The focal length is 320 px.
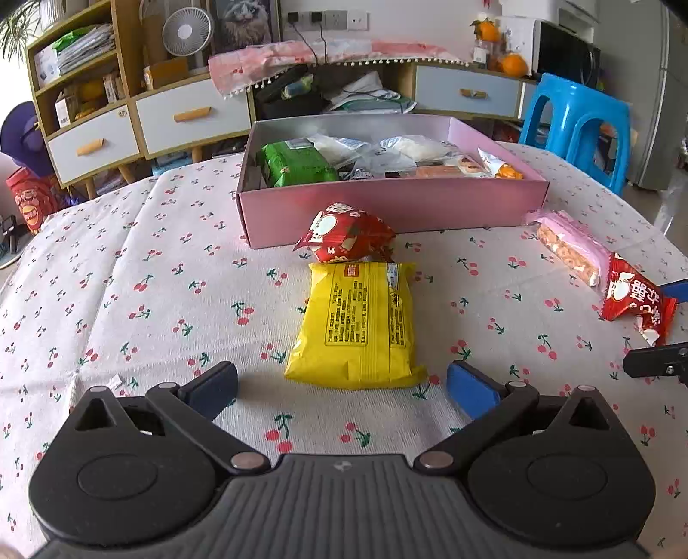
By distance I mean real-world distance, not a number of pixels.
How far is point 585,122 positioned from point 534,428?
1.003m

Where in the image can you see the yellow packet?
(359,327)

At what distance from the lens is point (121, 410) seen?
6.9cm

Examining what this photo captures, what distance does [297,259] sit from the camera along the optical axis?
0.686 feet

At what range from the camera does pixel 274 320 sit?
172mm

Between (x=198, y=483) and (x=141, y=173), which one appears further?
(x=141, y=173)

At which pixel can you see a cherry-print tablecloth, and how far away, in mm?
[129,267], 212 mm

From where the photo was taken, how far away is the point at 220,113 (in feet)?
2.699

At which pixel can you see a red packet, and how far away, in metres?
(344, 232), 0.162 metres

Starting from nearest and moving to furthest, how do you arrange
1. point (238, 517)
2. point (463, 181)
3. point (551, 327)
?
1. point (238, 517)
2. point (551, 327)
3. point (463, 181)

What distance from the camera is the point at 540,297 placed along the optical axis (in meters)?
0.184

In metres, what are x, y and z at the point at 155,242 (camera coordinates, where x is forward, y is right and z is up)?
(0.234, -0.155, 0.042)

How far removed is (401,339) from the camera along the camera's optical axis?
0.454ft

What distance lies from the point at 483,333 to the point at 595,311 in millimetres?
100

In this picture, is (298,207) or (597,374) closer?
(597,374)

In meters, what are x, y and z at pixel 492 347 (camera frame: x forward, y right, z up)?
(0.159, 0.082, -0.029)

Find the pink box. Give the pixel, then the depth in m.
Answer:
(387, 207), 0.213 m

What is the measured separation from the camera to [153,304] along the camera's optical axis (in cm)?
18.3

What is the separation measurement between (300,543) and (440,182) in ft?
0.706

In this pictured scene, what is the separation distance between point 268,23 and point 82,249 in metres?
1.090

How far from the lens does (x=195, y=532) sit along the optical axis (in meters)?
0.037
